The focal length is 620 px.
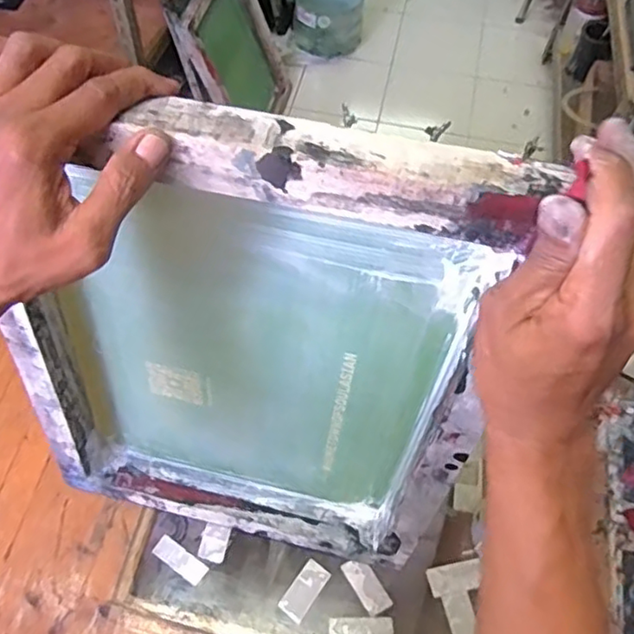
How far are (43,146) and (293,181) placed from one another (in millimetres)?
119

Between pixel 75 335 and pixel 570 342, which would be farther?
pixel 75 335

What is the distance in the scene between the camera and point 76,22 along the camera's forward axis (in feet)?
4.950

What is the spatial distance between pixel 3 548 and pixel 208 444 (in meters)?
0.238

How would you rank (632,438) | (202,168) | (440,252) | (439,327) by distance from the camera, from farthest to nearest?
1. (632,438)
2. (439,327)
3. (440,252)
4. (202,168)

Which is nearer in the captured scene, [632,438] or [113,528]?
[113,528]

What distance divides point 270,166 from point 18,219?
0.401 feet

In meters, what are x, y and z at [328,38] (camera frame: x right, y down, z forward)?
(0.027, -0.917, 2.028)

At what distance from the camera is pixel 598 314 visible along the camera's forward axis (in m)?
0.271

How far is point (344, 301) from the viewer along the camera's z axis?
16.53 inches

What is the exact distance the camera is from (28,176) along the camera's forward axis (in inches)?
10.79

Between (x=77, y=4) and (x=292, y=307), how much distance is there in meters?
1.516

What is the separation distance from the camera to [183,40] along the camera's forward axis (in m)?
1.539

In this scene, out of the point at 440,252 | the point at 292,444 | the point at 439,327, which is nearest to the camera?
the point at 440,252

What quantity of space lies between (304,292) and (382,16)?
81.07 inches

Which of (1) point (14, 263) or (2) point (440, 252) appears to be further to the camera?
(2) point (440, 252)

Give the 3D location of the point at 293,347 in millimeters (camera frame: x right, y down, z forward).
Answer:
(-20, 22, 467)

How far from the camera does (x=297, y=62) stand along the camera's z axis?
2008 mm

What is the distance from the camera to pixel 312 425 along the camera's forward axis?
54.3cm

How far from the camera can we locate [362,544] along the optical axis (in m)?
0.613

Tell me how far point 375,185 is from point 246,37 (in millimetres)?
1653

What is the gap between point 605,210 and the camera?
0.270 meters

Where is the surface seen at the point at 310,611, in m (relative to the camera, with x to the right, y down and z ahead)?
(-0.009, 0.289, 0.617)
